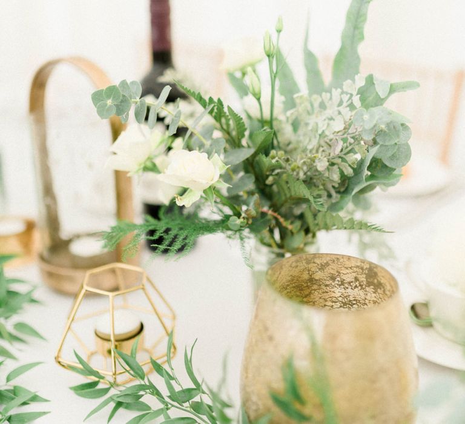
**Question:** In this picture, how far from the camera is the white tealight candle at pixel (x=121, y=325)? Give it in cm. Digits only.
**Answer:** 61.5

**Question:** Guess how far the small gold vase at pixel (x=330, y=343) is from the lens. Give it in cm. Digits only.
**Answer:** 45.6

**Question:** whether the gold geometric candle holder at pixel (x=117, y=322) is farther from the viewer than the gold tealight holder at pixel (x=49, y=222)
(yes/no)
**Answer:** No

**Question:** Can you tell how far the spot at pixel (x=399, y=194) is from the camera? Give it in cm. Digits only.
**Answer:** 92.9

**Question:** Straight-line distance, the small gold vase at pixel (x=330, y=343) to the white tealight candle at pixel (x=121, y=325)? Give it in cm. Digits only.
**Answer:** 21.5

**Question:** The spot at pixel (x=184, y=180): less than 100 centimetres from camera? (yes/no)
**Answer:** Yes

